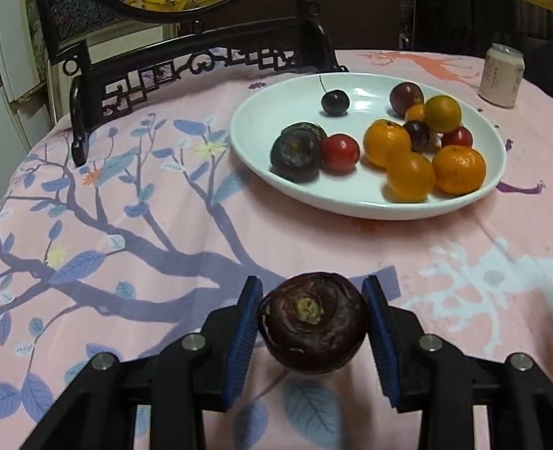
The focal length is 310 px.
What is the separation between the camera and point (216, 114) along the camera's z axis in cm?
35.9

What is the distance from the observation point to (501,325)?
0.483 ft

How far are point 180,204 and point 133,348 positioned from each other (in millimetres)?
124

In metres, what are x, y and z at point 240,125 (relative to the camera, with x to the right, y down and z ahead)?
(-0.034, -0.089, 0.272)

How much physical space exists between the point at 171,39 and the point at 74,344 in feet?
1.203

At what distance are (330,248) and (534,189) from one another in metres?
0.219

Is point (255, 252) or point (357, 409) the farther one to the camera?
point (255, 252)

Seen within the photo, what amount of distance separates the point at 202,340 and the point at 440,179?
200mm

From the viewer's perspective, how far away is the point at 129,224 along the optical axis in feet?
0.775

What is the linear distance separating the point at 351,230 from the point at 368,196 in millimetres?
34

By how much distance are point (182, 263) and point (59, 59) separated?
0.325m

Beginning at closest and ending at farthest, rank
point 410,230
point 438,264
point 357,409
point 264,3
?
point 357,409, point 438,264, point 410,230, point 264,3

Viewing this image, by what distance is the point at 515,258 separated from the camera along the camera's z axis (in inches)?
7.02

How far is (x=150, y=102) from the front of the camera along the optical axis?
40.6 cm

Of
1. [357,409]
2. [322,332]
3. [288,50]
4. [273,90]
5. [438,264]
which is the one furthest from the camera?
[288,50]

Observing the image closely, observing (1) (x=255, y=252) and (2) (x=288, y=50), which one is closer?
(1) (x=255, y=252)

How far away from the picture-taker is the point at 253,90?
40.9 centimetres

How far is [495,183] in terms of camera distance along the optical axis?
7.22 inches

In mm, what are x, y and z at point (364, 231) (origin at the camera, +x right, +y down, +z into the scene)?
(61, 5, 212)

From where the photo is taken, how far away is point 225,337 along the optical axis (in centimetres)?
8.8

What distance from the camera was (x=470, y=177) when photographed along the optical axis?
19.5cm

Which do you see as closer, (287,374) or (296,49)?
(287,374)

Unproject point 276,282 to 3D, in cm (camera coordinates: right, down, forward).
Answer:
(0.0, 3.5, 18.9)
